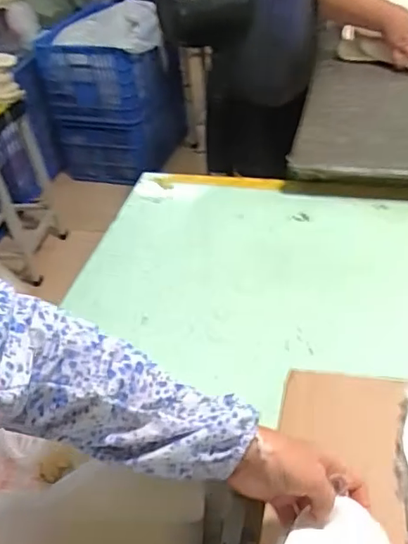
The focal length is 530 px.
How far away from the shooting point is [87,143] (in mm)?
2215

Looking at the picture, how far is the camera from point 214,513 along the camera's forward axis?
114.2 centimetres

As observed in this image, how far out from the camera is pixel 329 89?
1.127 metres

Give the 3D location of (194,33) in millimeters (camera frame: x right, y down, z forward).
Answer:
(-16, -436, 985)

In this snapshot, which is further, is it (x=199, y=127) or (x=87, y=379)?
(x=199, y=127)

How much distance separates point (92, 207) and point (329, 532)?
1872 mm

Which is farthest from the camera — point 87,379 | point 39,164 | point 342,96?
point 39,164

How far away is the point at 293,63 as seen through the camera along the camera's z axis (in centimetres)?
98.7

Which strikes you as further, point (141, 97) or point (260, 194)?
point (141, 97)

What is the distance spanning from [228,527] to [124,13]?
2003mm

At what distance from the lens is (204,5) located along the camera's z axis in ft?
3.131

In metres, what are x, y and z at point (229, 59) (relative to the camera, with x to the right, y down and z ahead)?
(0.049, -0.397, 1.002)

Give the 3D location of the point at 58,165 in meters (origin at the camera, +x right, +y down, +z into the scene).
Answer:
(-0.612, -0.450, 2.293)

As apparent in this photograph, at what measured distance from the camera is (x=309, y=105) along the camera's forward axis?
105.4 cm

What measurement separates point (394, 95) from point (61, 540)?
1139 millimetres

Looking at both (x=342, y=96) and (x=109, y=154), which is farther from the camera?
(x=109, y=154)

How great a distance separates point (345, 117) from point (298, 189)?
0.227 meters

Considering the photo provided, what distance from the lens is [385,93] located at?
3.572 feet

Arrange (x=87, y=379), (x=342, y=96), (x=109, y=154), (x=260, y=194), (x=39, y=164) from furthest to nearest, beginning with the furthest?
1. (x=109, y=154)
2. (x=39, y=164)
3. (x=342, y=96)
4. (x=260, y=194)
5. (x=87, y=379)

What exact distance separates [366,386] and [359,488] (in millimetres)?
166

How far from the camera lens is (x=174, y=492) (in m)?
1.170

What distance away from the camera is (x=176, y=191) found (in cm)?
95.6

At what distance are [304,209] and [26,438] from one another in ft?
2.552
